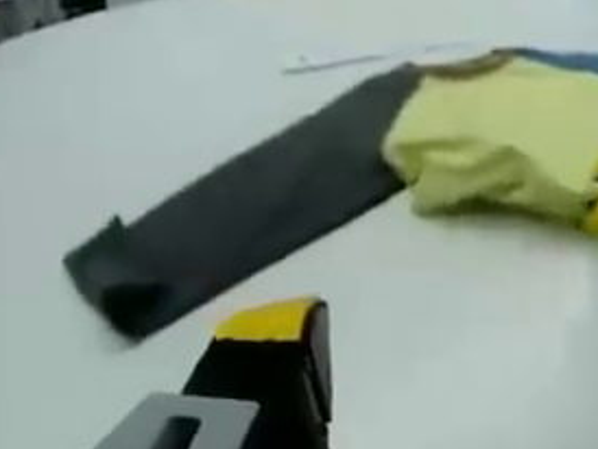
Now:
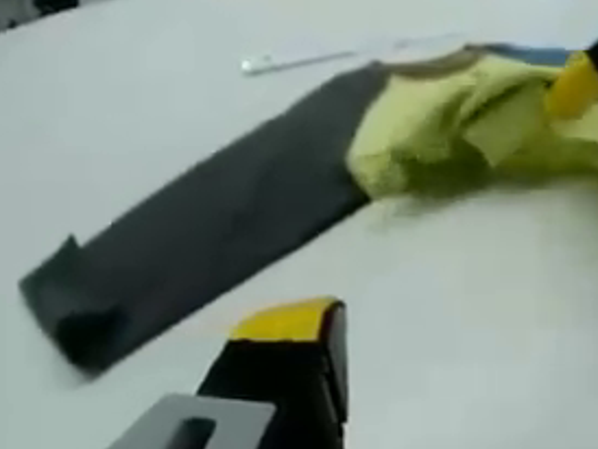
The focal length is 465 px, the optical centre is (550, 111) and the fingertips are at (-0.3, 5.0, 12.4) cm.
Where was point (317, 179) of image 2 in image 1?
[354, 170]
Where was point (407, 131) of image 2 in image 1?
[441, 127]
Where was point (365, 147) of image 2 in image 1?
[401, 138]
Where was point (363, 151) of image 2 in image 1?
[399, 142]
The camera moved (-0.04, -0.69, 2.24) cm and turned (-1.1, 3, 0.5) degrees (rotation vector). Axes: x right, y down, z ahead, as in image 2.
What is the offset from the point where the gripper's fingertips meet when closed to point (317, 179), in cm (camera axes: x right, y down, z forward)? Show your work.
Match in image 1: (354, 170)
Lens distortion: too large to triangulate
Depth by eye ≈ 29.1 cm
Right of the camera ≈ -16.1 cm
Down from the camera ≈ 4.7 cm
Offset = (right, down, depth) − fingertips = (-16.1, 4.7, 29.1) − (-0.3, 5.0, 12.4) = (-15.8, -0.3, 16.7) cm
Would the fingertips close on that exact spot? no
